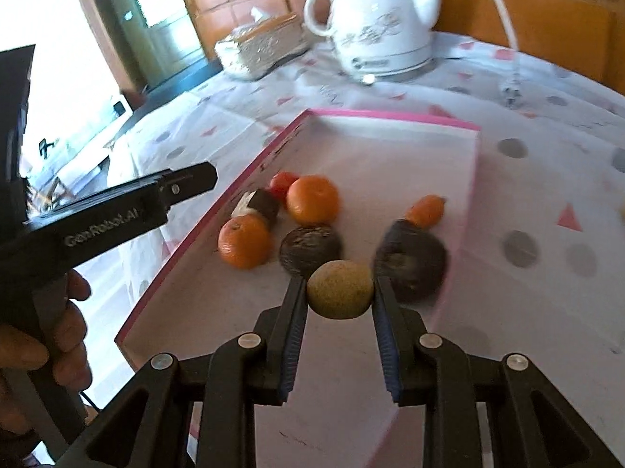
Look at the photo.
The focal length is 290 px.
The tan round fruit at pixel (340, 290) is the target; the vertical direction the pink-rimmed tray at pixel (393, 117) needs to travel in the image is down.
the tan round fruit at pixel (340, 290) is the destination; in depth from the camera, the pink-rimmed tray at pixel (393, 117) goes closer
